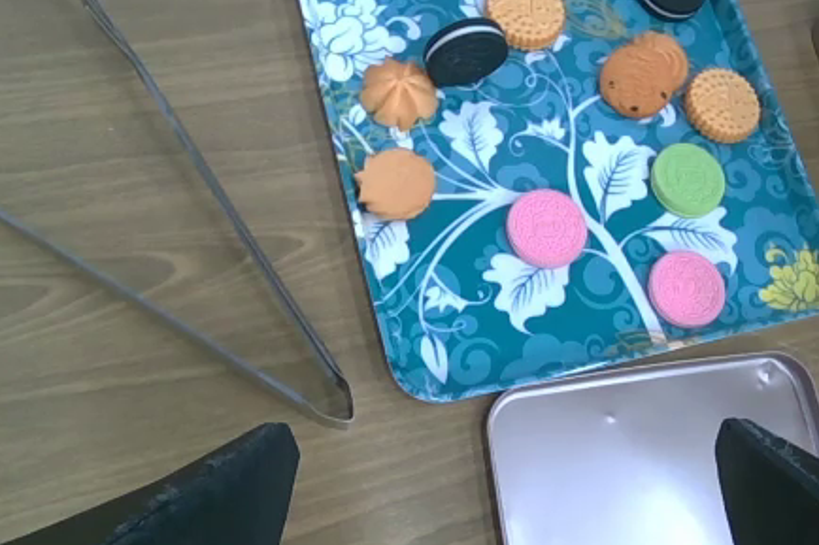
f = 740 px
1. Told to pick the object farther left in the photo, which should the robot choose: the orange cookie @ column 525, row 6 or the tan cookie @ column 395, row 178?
The tan cookie
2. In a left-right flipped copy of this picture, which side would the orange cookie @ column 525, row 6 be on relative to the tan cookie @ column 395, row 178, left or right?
Left
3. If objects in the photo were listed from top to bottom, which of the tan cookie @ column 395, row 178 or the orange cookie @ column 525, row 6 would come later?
The tan cookie
